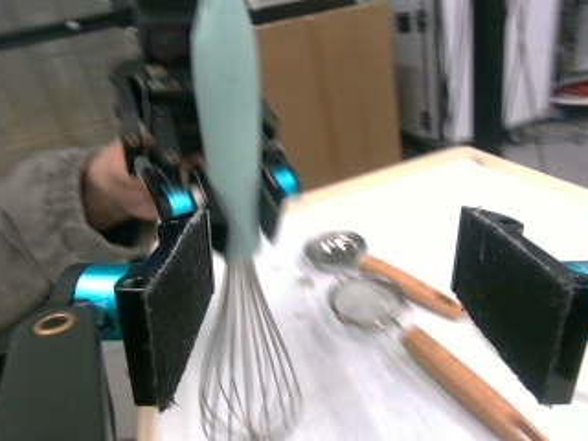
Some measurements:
Question: How far does the camera sit from the surface at [418, 144]?
Answer: Looks like 235.5 cm.

Question: How far does the surface at [430, 169] sit from the surface at [379, 311]?
Answer: About 35.5 cm, straight-line.

Question: depth of the surface at [78, 324]
Answer: The surface at [78, 324] sits about 6.0 cm away.

Question: How far is the surface at [361, 151] beyond the surface at [379, 311] as seen from the camera?
Answer: It's 172.7 cm farther away.

Question: Distance of the surface at [331, 32] from the lens?
Answer: It's roughly 181.9 cm from the lens.

Question: How far does the surface at [361, 151] sit from the surface at [383, 234]?
Answer: Roughly 166.1 cm.

Question: Quick one: depth of the surface at [383, 234]?
Answer: Depth: 50.8 cm.

